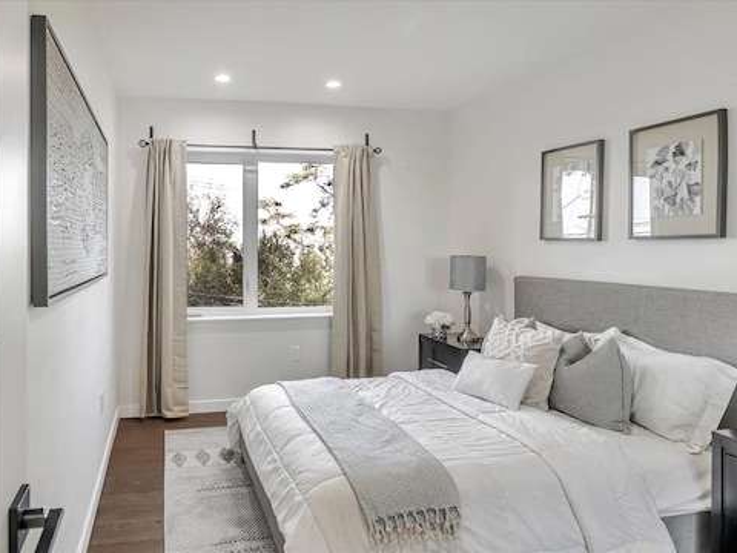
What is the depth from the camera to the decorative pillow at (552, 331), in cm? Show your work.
Edges: (533, 321), (575, 335)
True span parallel to the image plane: about 26.7 cm
Span in pixels = sqrt((575 - 533)^2 + (335 - 321)^2) = 44 px
Focal length: about 500 px
Distance from the camera = focal length * true span / span in pixels = 500 * 26.7 / 44 = 303.4 cm
